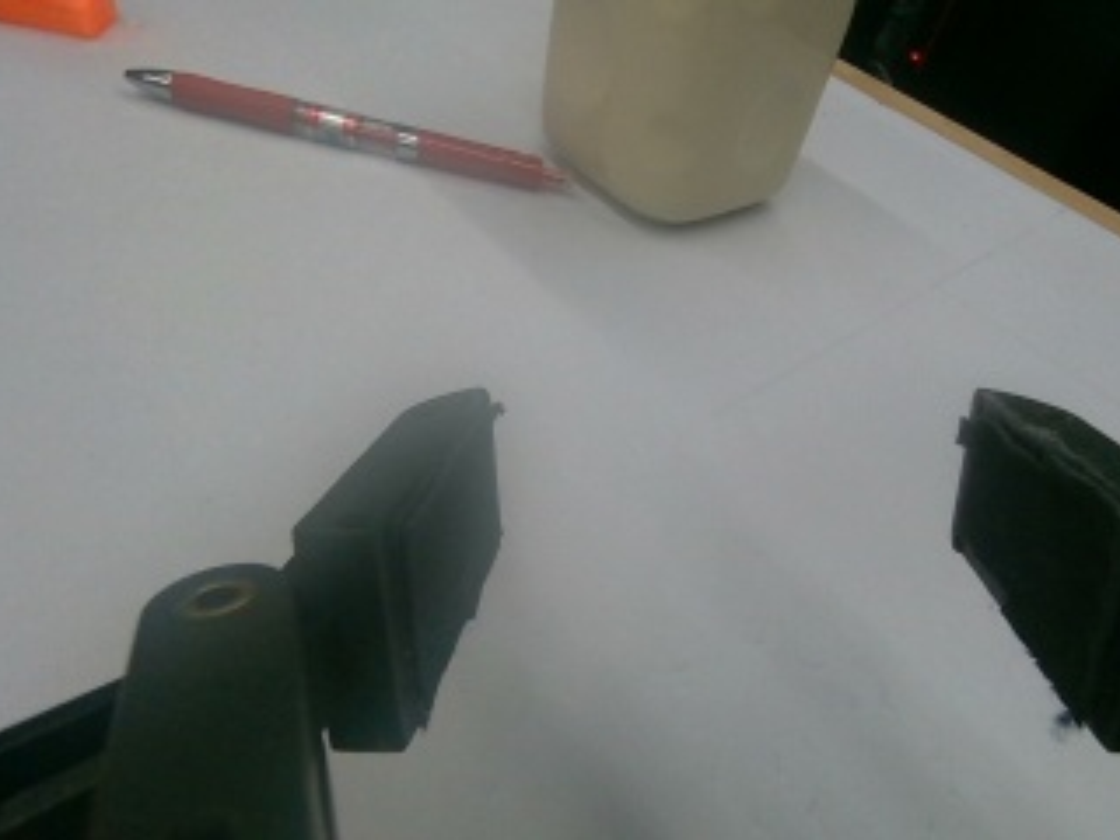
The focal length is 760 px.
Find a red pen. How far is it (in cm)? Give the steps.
Position in the image: (348, 127)
Edges: (123, 76), (562, 182)
Size in the image = √((562 − 123)² + (182 − 76)²) = 452 px
Actual size ≈ 14.6 cm
Distance from the camera = focal length × actual size / size in the image = 760 × 14.6 / 452 = 24.5 cm
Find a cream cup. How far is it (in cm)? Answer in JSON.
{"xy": [691, 96], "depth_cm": 23.4}
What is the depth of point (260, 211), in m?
0.226
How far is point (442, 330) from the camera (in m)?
0.208
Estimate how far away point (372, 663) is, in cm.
7.0
